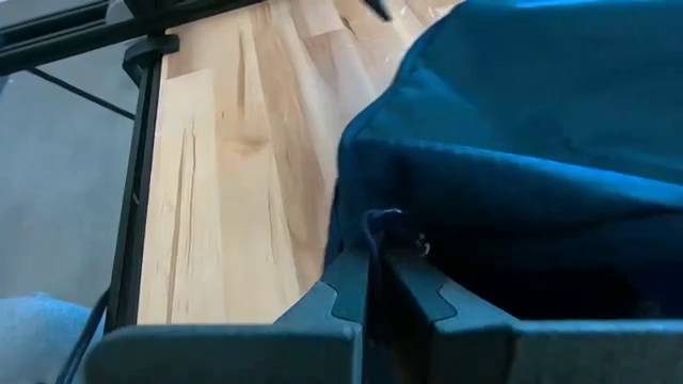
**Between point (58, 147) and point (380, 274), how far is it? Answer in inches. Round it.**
Estimated: 74 inches.

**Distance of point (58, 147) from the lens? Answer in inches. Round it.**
Somewhere near 59 inches.

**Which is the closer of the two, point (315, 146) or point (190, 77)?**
Point (315, 146) is the nearer one.

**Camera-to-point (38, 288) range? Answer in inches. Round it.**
About 44 inches.

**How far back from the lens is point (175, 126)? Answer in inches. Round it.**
Depth: 12 inches.

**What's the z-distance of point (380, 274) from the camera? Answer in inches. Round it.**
About 4 inches.

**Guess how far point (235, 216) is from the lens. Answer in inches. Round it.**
About 9 inches.

